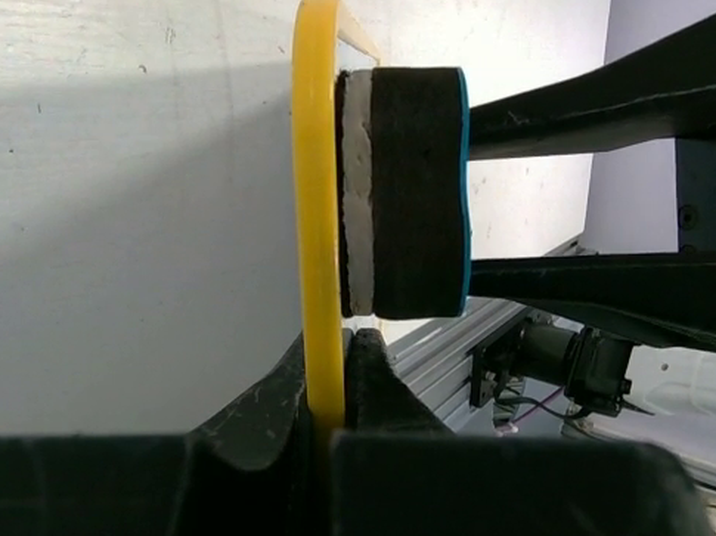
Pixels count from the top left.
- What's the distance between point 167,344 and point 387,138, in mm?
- 217 mm
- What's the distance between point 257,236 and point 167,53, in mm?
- 100 mm
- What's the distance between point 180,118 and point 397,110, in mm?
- 195 mm
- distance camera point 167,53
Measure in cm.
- 24.4 cm
